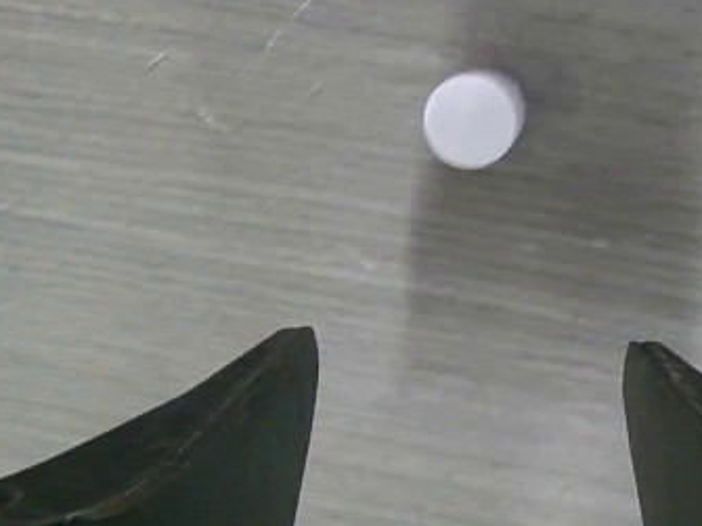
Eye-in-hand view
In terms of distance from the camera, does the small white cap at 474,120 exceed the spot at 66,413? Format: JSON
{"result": false}
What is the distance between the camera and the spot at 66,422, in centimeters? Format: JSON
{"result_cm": 24.2}
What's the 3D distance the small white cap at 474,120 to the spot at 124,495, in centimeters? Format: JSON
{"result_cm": 11.2}
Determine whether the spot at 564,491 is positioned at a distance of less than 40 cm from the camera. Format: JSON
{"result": true}
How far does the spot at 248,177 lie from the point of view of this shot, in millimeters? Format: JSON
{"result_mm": 208}
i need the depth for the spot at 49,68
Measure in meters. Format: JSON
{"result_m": 0.216}
